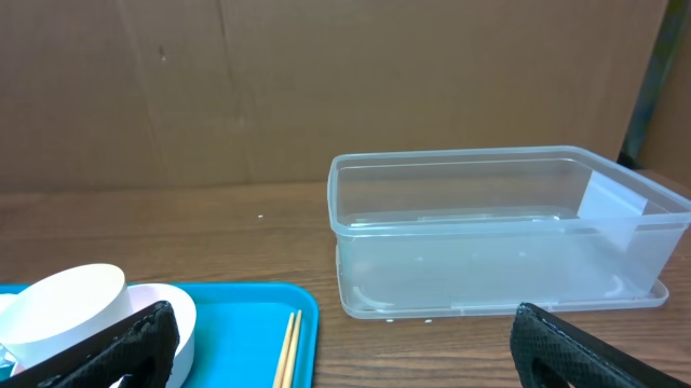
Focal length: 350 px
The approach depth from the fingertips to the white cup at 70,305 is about 0.114 m.
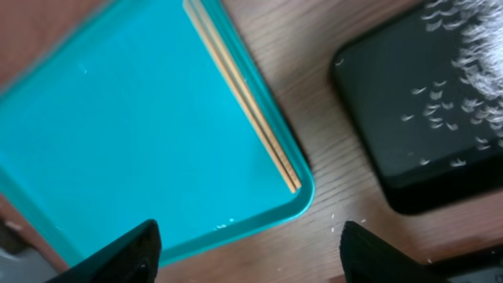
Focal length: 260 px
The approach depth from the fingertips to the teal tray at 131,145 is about 0.223 m.
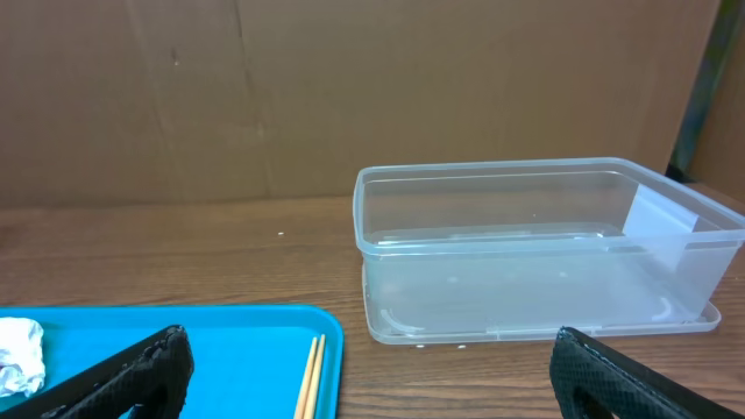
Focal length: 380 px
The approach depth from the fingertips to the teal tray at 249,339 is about 0.192 m.
